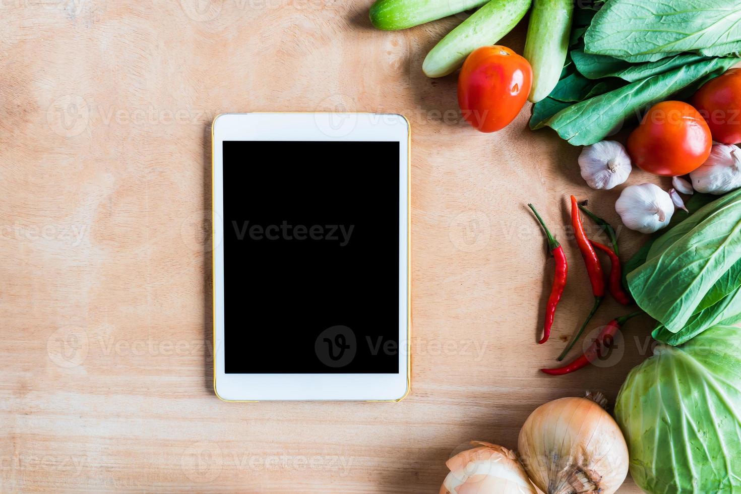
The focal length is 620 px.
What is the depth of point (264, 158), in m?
0.436
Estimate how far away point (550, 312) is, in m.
0.448
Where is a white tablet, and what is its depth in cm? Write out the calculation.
Location: (310, 255)
Opposite edges: (310, 113), (312, 397)
Apparent size = √((312 - 310)² + (397 - 113)²) = 284 px
Actual size ≈ 20.2 cm
Depth = focal length × actual size / apparent size = 620 × 20.2 / 284 = 44.1 cm
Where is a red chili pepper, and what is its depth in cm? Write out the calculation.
Location: (591, 271)
Opposite edges: (565, 355), (573, 195)
Apparent size = √((573 - 565)² + (355 - 195)²) = 160 px
Actual size ≈ 11.6 cm
Depth = focal length × actual size / apparent size = 620 × 11.6 / 160 = 45.0 cm
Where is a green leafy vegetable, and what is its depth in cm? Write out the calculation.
Location: (629, 102)
Opposite edges: (556, 131), (737, 58)
Apparent size = √((737 - 556)² + (131 - 58)²) = 195 px
Actual size ≈ 13.5 cm
Depth = focal length × actual size / apparent size = 620 × 13.5 / 195 = 42.9 cm
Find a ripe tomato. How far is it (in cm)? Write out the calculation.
Location: (493, 86)
Opposite edges: (479, 129), (507, 48)
Apparent size = √((507 - 479)² + (129 - 48)²) = 86 px
Actual size ≈ 5.8 cm
Depth = focal length × actual size / apparent size = 620 × 5.8 / 86 = 41.8 cm
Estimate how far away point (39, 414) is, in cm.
45.4
